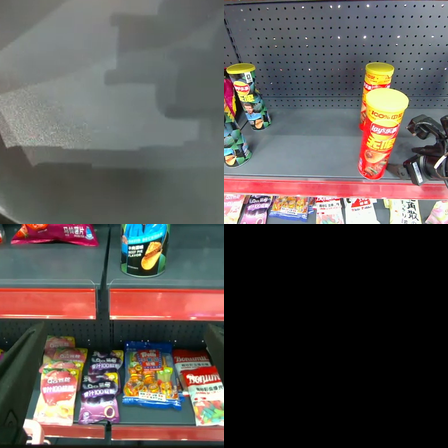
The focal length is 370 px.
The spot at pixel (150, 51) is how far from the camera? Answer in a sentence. The spot at pixel (150, 51) sits 123 mm from the camera.
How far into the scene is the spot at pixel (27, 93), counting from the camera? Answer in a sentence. The camera is separated from the spot at pixel (27, 93) by 123 mm.
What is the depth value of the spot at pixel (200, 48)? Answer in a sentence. The range from the camera to the spot at pixel (200, 48) is 125 mm.
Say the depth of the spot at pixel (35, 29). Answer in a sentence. The depth of the spot at pixel (35, 29) is 120 mm.
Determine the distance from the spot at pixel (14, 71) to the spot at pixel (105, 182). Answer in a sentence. The actual distance between the spot at pixel (14, 71) and the spot at pixel (105, 182) is close to 48 mm.
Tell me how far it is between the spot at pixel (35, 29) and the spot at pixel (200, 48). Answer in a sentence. The distance separating the spot at pixel (35, 29) and the spot at pixel (200, 48) is roughly 54 mm.
